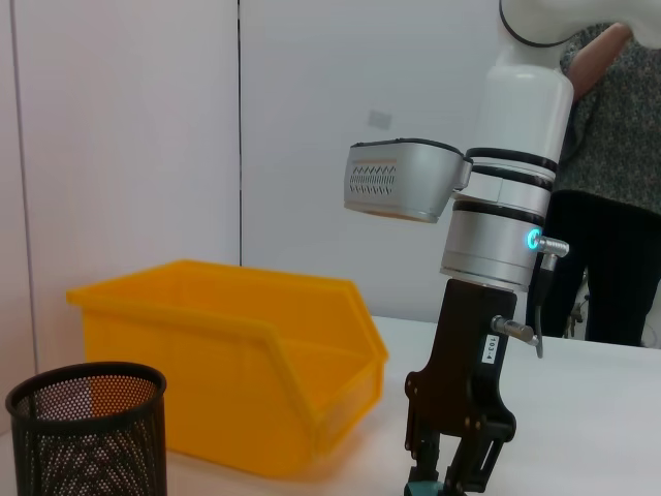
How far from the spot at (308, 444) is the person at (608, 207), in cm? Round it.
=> 94 cm.
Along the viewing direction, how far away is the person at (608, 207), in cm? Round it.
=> 117 cm.
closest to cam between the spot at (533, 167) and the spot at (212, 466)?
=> The spot at (533, 167).
